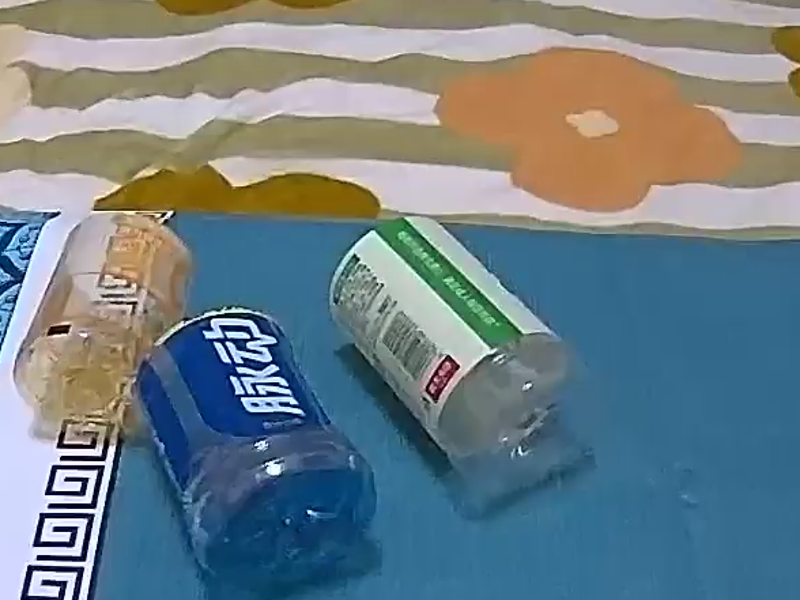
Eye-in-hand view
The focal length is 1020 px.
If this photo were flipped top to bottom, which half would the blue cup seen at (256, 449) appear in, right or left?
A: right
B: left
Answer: B
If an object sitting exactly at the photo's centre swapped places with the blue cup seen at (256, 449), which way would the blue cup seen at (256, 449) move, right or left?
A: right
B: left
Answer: A
